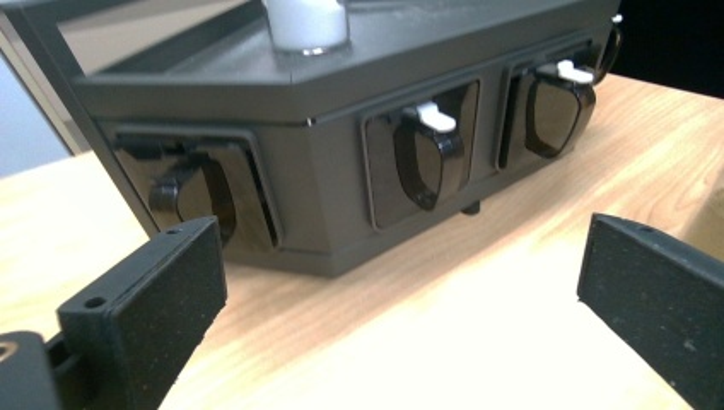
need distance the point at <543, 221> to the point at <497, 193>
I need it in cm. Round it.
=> About 4 centimetres, straight-line.
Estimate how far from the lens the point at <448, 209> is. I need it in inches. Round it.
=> Roughly 11 inches from the viewpoint.
